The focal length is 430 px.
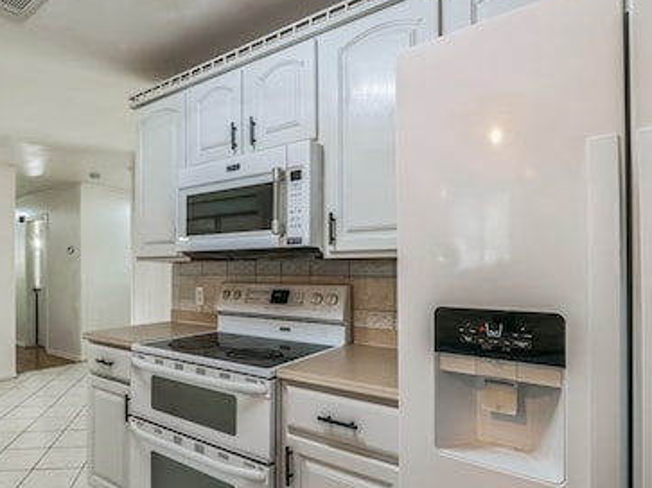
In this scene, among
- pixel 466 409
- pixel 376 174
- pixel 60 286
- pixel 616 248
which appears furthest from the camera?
pixel 60 286

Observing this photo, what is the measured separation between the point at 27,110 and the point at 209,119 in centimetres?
176

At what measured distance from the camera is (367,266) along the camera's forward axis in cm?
193

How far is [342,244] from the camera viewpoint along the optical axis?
1682 mm

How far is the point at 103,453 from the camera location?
1.83 meters

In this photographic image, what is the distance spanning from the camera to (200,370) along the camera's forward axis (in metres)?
1.45

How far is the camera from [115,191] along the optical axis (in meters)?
5.58

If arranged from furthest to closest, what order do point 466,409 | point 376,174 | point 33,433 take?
1. point 33,433
2. point 376,174
3. point 466,409

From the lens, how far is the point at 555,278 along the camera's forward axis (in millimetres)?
915

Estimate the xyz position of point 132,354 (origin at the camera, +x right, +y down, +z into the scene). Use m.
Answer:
(-0.83, 0.47, 1.66)

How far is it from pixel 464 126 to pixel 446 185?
5.0 inches

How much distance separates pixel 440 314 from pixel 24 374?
5138mm

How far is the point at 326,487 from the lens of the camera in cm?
126

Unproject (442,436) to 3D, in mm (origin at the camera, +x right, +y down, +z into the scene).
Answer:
(245, 434, 987)

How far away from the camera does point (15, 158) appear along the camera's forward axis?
392 cm

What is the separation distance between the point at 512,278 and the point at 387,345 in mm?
963

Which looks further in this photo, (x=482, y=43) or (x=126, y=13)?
(x=126, y=13)

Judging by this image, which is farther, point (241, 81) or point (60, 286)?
point (60, 286)

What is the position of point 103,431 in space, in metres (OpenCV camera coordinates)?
(-1.09, 0.92, 1.83)

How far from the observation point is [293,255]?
2016 mm

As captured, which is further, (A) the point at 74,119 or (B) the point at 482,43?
(A) the point at 74,119

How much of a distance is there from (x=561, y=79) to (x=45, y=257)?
6.47 meters

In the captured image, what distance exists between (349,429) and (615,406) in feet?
2.08
